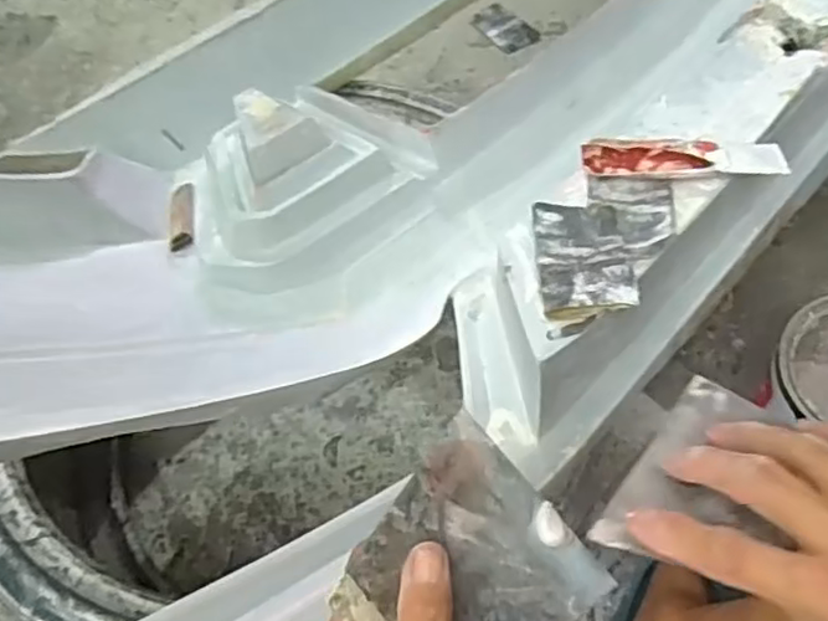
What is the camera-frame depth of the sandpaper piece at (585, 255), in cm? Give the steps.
Edges: (572, 205), (572, 321)
Actual size across the line of sight ≈ 8.9 cm
Apparent size = 321 − 205 = 116 px
Focal length ≈ 770 px
Distance from the camera = focal length × actual size ÷ apparent size = 770 × 8.9 ÷ 116 = 59.1 cm
